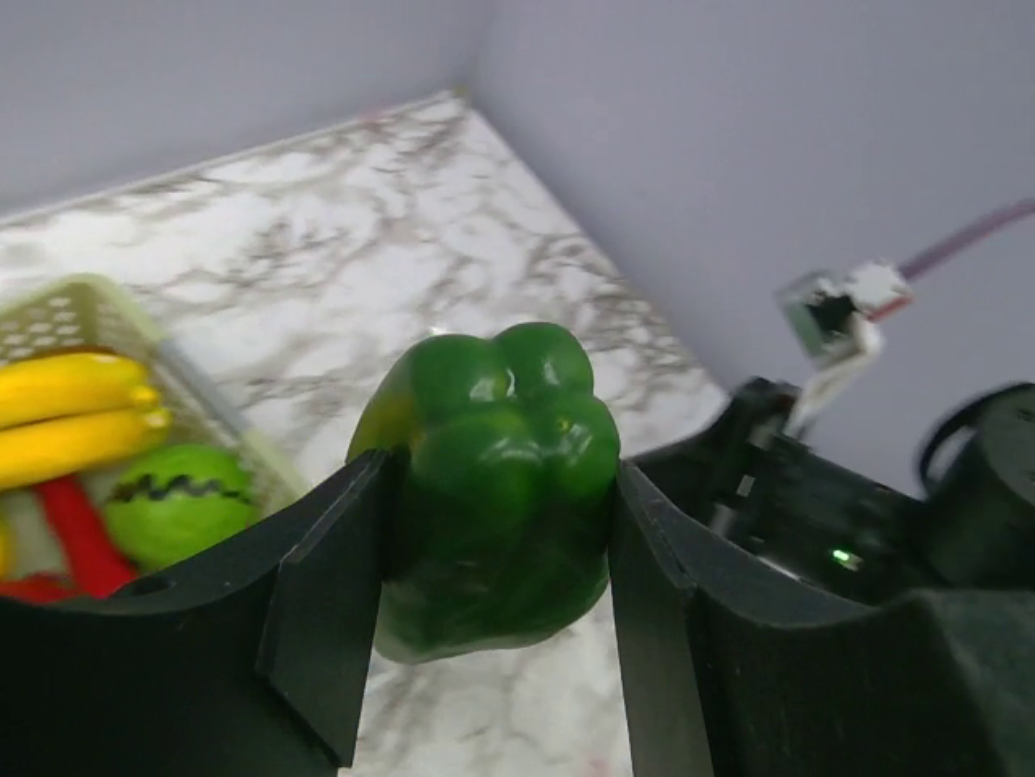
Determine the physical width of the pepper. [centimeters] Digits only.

4.6

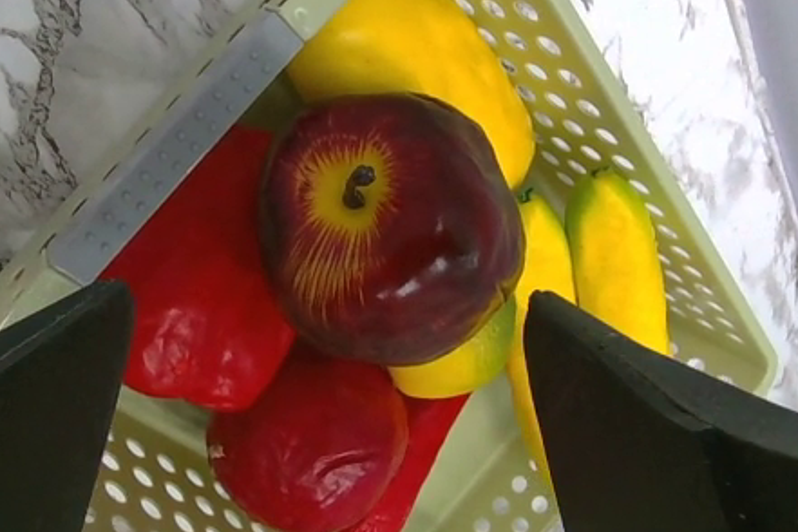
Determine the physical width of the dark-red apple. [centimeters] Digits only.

6.4

